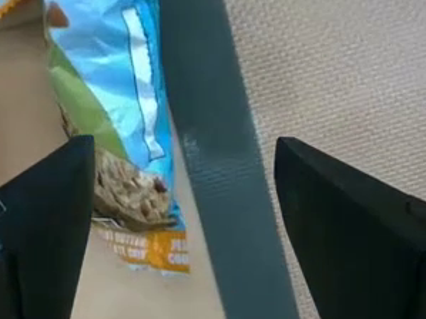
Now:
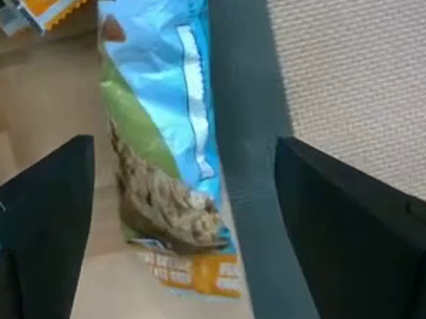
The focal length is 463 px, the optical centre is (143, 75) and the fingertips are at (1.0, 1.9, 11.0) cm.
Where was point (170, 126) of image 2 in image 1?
[118, 108]
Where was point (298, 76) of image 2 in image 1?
[253, 54]
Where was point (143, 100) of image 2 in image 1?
[90, 84]
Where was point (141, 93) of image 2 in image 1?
[88, 77]
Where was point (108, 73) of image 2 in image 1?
[55, 59]
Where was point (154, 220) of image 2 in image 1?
[106, 199]
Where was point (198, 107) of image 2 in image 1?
[146, 89]
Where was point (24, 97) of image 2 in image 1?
out of view
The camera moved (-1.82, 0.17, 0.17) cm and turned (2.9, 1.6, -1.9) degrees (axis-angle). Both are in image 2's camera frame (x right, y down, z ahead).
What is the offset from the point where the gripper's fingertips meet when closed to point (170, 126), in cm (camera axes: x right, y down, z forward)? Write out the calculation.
In image 1: (118, 108)
Lens distortion: small
Without the rotation = (118, 108) rotated by (-2.9, -1.6, 1.9) degrees = (103, 131)
Disparity in x = 103 − 170 = -67 px
Pixels from centre = 103 − 143 = -40 px
Depth = (focal length × move right − pixels from centre × move ahead) / disparity = (463 × (-1.82) − (-40) × 0.17) / (-67) = (-842.66 − (-6.8)) / (-67) = -835.86 / (-67) = 12.5 cm
Right of the camera = (x − centre x) × depth / focal length = (170 − 143) × 12.5 / 463 = 0.7 cm
Down from the camera = (y − centre y) × depth / focal length = (126 − 75) × 12.5 / 463 = 1.4 cm
From the fingertips = (right, down, depth) − fingertips = (0.7, 1.4, 12.5) − (1.0, 1.9, 11.0) = (-0.3, -0.5, 1.5) cm
Between the fingers? no
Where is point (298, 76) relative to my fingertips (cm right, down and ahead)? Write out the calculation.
In image 1: (253, 54)
Lens distortion: small
Without the rotation = (253, 54) rotated by (-2.9, -1.6, 1.9) degrees = (240, 81)
Disparity in x = 240 − 298 = -58 px
Pixels from centre = 240 − 143 = 97 px
Depth = (focal length × move right − pixels from centre × move ahead) / disparity = (463 × (-1.82) − 97 × 0.17) / (-58) = (-842.66 − 16.49) / (-58) = -859.15 / (-58) = 14.8 cm
Right of the camera = (x − centre x) × depth / focal length = (298 − 143) × 14.8 / 463 = 5.0 cm
Down from the camera = (y − centre y) × depth / focal length = (76 − 75) × 14.8 / 463 = 0.0 cm
From the fingertips = (right, down, depth) − fingertips = (5.0, 0.0, 14.8) − (1.0, 1.9, 11.0) = (4.0, -1.9, 3.8) cm
Between the fingers? no
